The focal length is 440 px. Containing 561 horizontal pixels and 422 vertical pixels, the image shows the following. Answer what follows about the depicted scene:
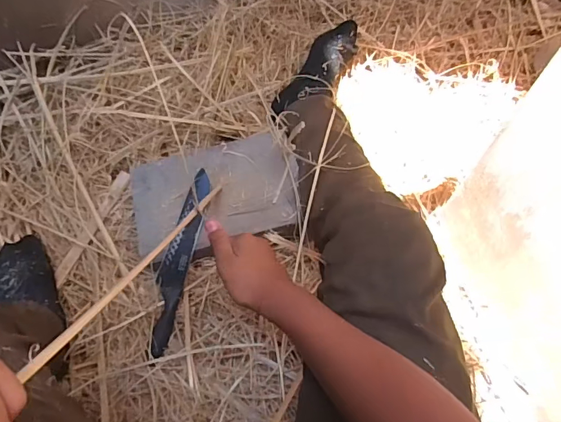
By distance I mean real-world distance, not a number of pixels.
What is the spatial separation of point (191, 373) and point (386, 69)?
67.9 cm

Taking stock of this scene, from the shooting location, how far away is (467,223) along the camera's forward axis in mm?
704

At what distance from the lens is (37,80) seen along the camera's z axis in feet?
2.616

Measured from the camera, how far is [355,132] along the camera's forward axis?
860 mm

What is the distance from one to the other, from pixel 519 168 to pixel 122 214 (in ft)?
2.097

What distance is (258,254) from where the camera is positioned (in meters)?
0.511

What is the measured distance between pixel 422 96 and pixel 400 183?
194mm

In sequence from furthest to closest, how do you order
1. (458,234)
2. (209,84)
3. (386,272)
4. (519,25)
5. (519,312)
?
(519,25) → (209,84) → (458,234) → (519,312) → (386,272)

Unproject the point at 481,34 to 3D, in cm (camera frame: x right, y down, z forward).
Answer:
(44.1, -38.6, 96.1)

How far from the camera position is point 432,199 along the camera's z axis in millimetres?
811

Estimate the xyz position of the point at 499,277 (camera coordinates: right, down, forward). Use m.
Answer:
(0.342, 0.104, 0.683)

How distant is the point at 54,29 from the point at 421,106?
0.727 metres

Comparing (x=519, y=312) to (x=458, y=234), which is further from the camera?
(x=458, y=234)

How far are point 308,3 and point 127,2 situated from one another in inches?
14.17

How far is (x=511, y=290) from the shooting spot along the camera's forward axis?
665mm

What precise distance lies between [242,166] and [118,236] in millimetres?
256

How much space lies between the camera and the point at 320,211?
1.992ft

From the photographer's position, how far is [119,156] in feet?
2.663

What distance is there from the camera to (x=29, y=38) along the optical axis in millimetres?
850

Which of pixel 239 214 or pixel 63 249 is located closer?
pixel 239 214

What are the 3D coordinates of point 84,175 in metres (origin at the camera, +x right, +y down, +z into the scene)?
(-0.362, -0.066, 0.810)

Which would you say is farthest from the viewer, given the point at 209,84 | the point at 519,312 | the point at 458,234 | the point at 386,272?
the point at 209,84
